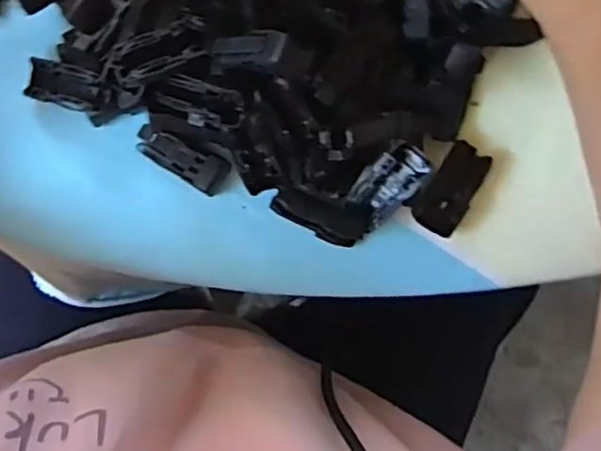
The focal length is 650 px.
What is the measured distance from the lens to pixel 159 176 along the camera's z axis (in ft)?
1.072

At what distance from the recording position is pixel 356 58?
28.6 centimetres

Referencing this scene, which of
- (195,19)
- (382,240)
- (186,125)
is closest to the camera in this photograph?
(195,19)

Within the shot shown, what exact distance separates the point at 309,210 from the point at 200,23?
0.104 meters

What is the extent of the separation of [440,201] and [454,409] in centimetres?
37.2

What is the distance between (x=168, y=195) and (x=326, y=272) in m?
0.088

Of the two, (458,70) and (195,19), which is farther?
(458,70)

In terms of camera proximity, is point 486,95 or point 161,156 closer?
point 161,156

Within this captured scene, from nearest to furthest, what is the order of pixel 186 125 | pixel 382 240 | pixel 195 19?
pixel 195 19 < pixel 186 125 < pixel 382 240

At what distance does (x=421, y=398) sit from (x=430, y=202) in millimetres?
367

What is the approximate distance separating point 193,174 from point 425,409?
43.4cm

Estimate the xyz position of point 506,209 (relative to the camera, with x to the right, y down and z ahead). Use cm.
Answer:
(10.3, -1.0, 35.9)

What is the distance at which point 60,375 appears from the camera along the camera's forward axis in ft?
0.954

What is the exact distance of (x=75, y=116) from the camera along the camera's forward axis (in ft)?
1.056

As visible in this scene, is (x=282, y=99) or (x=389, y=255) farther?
(x=389, y=255)

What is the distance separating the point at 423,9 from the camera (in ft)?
0.927

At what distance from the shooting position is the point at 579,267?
357 millimetres

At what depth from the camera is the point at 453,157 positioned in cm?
34.5

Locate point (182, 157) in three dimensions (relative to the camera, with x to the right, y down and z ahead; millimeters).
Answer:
(-58, -34, 317)

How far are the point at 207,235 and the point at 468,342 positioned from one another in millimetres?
398

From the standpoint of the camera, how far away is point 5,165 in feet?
1.034

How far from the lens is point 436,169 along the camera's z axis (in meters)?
0.342

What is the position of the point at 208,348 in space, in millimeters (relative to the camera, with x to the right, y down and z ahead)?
(-50, 65, 353)
